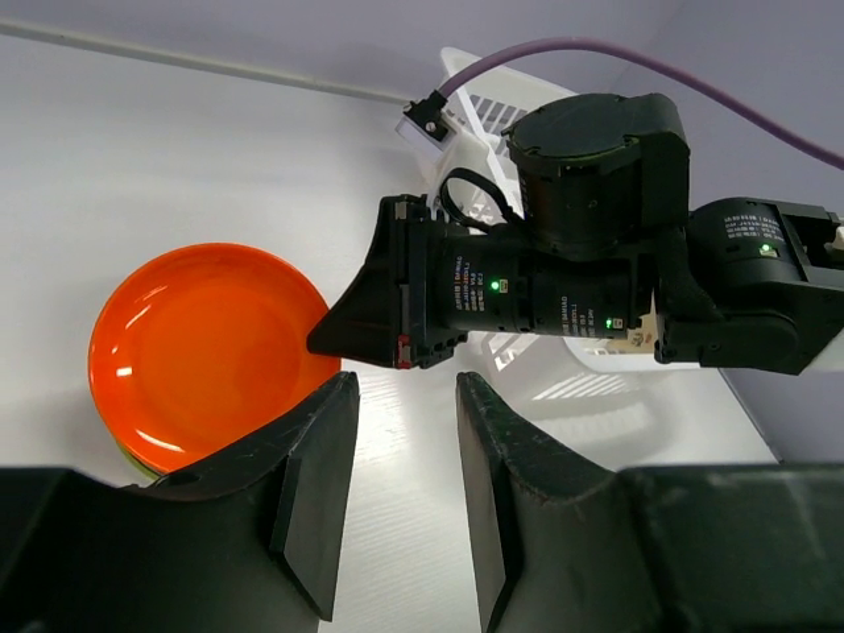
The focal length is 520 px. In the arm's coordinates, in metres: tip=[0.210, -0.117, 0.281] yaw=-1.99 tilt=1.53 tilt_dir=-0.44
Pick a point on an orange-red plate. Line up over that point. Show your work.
Orange-red plate: at (199, 350)
Where the gripper would land: (238, 564)
Offset right in the picture ≈ -0.060 m
Offset up in the picture ≈ 0.098 m
Picture right, in the arm's axes = (cos(yaw), sin(yaw)) = (cos(-1.99), sin(-1.99)) = (-0.407, -0.913)
Picture up, in the arm's axes = (-sin(yaw), cos(yaw)) = (0.913, -0.407)
Move = offset right × picture right + offset up × picture up = -0.060 × (-0.407, -0.913) + 0.098 × (0.913, -0.407) = (0.114, 0.015) m
New position = tip + move = (0.210, -0.117) + (0.114, 0.015) = (0.324, -0.102) m
Length of the move = √(0.114² + 0.015²) = 0.115 m
Lined up to begin with (within 0.02 m)? 0.115 ≥ 0.02, so no
